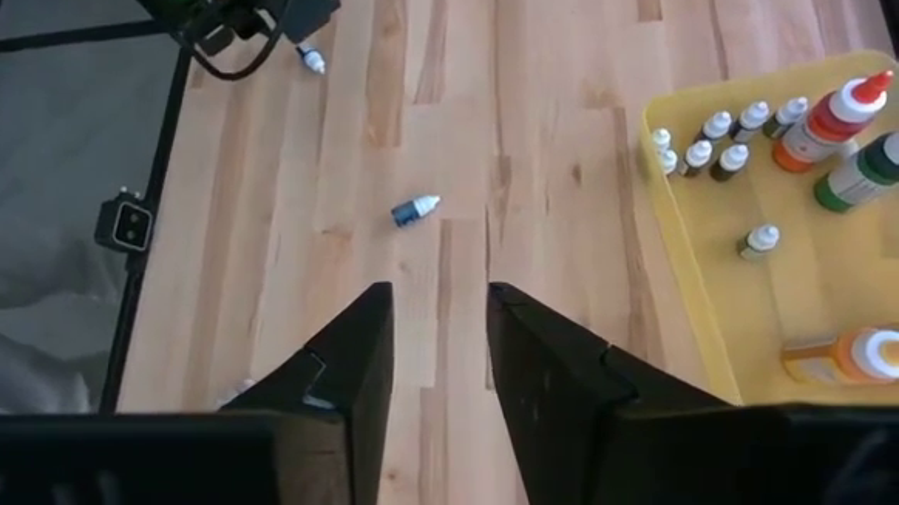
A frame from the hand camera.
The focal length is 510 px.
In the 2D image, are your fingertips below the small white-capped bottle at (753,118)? yes
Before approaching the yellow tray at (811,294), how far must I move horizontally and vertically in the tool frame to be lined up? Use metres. right 0.318; down 0.138
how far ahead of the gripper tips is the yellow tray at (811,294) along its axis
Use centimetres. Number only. 25.9
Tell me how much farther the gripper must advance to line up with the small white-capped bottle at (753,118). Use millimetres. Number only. 326
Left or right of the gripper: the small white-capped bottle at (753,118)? right
